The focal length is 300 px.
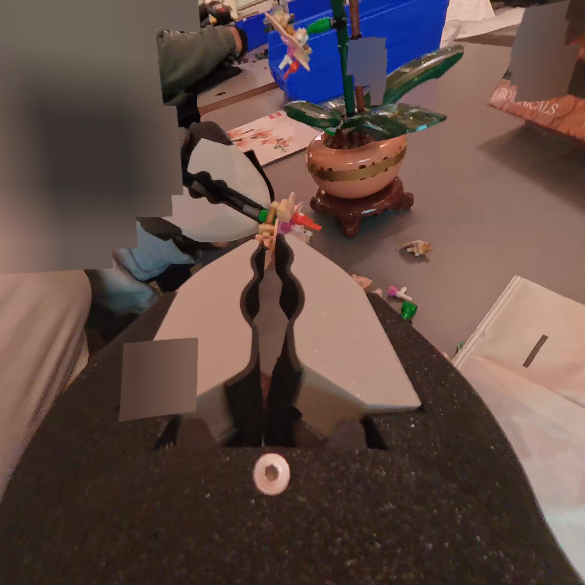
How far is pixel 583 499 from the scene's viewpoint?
4.82 inches

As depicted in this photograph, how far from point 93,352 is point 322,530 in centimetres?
29.9

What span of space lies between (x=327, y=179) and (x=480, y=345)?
15.7 centimetres

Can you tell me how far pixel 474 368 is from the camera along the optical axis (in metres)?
0.159

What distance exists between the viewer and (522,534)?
2.06 inches

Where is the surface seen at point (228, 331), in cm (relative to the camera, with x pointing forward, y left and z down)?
(8.1, 1.8, 1.0)

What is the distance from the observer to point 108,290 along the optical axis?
327 mm

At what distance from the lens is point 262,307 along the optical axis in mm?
240

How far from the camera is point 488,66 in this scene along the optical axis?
46.8 cm

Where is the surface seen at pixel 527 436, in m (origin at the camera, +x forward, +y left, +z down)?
(0.136, -0.095, 0.057)

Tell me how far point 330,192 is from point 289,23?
12.0 centimetres

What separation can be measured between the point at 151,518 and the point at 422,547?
0.039m

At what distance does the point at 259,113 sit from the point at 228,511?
0.668 m

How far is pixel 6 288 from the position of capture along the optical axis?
181 millimetres

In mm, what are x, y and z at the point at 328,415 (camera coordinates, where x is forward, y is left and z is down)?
(71, -8, 27)

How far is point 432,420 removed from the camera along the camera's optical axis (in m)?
0.066

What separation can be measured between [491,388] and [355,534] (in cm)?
13.2

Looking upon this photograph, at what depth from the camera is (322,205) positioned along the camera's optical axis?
276 mm
